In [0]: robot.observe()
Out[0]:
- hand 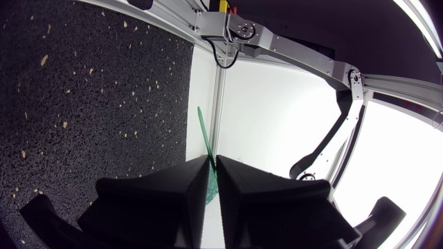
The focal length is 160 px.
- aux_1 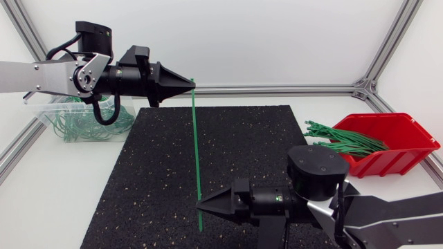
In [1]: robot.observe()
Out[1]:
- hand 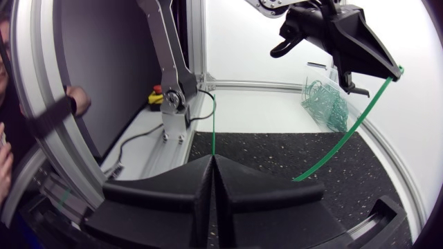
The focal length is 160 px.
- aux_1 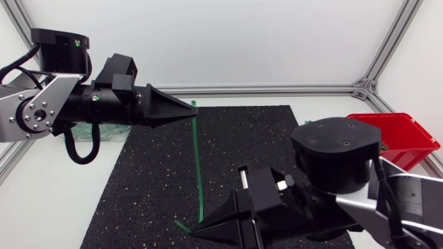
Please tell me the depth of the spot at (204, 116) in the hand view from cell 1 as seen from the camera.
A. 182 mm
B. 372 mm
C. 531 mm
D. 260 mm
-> C
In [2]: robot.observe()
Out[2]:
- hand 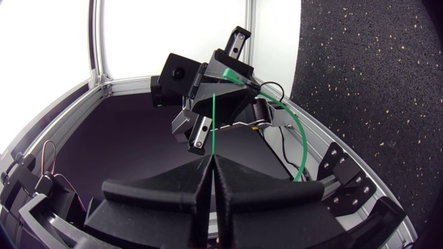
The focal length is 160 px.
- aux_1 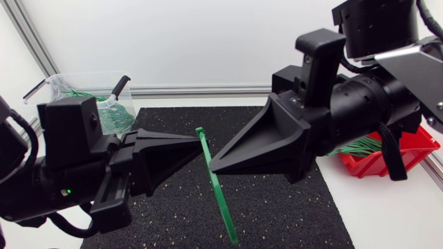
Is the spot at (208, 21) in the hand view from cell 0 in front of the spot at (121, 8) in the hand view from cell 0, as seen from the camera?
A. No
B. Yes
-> A
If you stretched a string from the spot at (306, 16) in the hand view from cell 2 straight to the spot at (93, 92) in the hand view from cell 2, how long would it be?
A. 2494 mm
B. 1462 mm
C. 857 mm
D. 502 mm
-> C
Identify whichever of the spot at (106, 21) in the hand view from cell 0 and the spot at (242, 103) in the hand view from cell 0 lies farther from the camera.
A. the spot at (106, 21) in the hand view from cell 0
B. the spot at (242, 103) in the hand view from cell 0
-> B
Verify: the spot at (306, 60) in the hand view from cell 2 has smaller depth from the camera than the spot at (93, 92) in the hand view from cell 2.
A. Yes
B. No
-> A
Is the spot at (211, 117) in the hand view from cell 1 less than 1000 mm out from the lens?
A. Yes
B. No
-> A
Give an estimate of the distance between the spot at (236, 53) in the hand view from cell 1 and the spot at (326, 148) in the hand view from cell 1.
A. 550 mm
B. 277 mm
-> A
